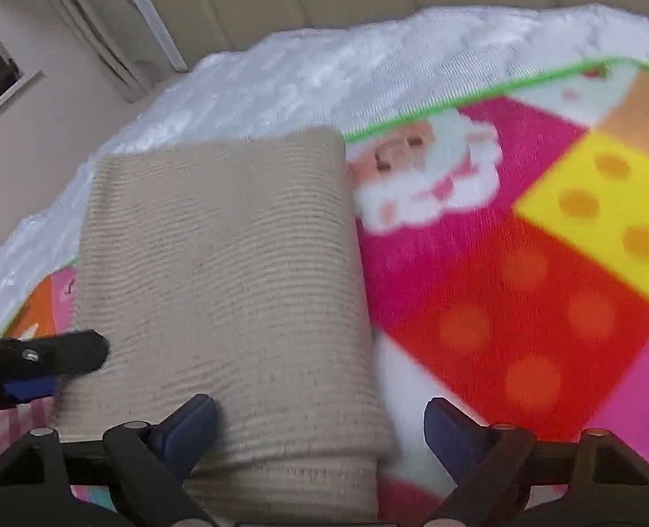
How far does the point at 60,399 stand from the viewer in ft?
0.571

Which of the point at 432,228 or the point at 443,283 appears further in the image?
the point at 432,228

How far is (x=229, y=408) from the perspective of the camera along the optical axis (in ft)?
0.439

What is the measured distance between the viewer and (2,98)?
112.4 centimetres

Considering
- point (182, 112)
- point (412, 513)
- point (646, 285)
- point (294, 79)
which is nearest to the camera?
point (412, 513)

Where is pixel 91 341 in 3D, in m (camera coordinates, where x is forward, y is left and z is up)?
(0.179, 0.110, -0.035)

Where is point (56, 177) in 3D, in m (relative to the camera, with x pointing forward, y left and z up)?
(1.347, 0.985, 0.342)

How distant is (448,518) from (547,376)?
115 mm

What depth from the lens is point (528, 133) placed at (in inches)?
9.65

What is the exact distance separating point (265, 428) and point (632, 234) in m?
0.189

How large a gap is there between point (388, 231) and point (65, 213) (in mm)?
508

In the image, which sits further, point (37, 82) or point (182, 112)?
point (37, 82)

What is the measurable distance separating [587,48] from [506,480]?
1.317 feet

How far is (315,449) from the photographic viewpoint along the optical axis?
119mm

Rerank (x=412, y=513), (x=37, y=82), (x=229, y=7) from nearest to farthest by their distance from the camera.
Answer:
(x=412, y=513) < (x=229, y=7) < (x=37, y=82)

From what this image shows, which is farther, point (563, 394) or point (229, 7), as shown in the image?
point (229, 7)

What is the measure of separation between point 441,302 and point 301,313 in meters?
0.072

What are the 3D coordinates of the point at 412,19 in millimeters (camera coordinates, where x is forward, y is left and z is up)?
(470, -110, 308)

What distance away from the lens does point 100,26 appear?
1244 mm

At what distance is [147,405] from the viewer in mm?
148

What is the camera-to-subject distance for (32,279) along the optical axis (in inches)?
17.63

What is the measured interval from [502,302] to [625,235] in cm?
7.6

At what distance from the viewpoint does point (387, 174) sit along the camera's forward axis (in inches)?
10.65
